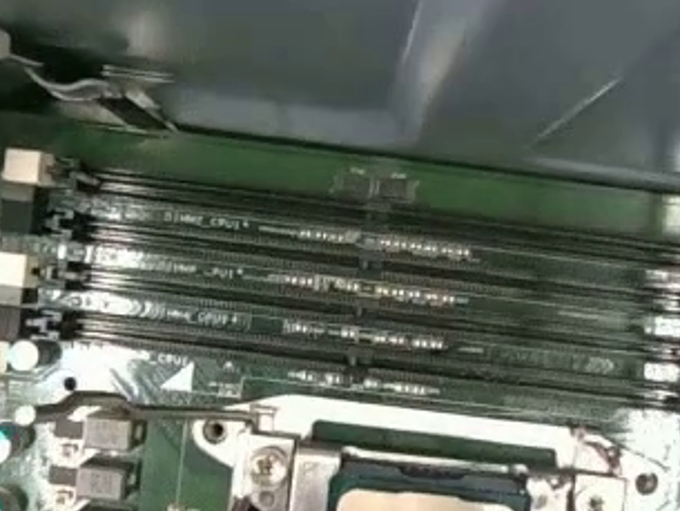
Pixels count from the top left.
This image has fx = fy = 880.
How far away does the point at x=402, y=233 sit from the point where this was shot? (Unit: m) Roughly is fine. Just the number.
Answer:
0.19
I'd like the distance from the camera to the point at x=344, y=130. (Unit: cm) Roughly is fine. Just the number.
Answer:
18
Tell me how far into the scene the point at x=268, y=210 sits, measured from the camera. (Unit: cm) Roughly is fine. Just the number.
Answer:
19
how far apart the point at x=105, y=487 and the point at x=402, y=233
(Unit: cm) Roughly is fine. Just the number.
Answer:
8
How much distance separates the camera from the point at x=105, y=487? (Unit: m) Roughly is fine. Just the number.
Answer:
0.18
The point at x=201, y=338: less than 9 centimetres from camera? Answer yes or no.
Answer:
no
